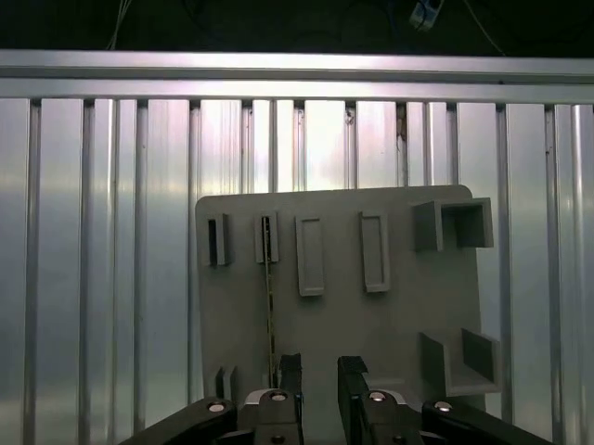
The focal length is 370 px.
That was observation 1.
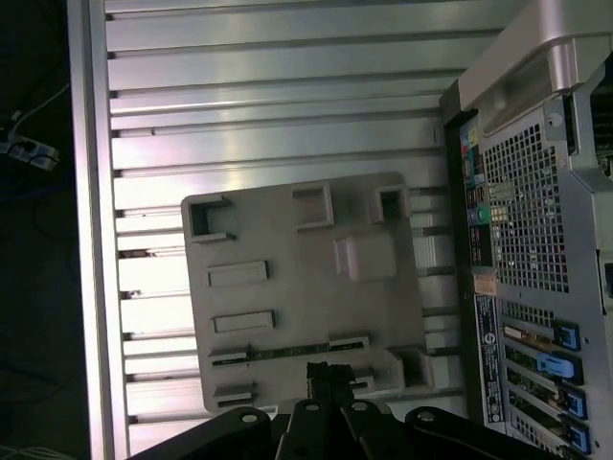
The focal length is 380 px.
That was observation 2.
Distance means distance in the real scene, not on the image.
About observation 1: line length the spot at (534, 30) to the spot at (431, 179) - 1222 millimetres
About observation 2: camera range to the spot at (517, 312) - 290 millimetres
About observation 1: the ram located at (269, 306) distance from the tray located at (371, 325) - 76 millimetres
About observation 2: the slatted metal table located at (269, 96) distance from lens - 376 millimetres
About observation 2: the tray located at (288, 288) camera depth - 359 millimetres
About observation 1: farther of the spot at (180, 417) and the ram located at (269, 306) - The ram located at (269, 306)
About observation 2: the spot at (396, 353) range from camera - 359 millimetres
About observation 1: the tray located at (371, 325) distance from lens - 268 millimetres
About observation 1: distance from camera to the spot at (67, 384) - 267 millimetres
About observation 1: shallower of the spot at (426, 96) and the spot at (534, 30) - The spot at (426, 96)
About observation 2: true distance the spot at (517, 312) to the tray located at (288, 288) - 192 millimetres
